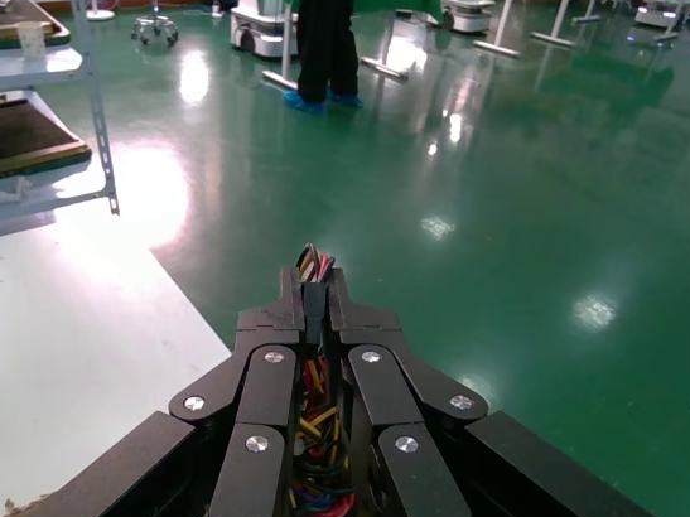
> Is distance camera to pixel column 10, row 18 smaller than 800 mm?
Nope
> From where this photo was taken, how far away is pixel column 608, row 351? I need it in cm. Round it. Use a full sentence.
In this image, the depth of pixel column 608, row 351 is roughly 191 cm.
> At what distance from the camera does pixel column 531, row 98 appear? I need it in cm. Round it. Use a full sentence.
From the viewpoint of this photo, pixel column 531, row 98 is 422 cm away.
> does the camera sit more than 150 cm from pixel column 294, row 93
Yep
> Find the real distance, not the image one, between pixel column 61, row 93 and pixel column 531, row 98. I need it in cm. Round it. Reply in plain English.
Straight-line distance, pixel column 61, row 93 to pixel column 531, row 98: 325 cm.
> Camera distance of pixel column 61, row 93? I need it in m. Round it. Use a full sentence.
The depth of pixel column 61, row 93 is 3.31 m.
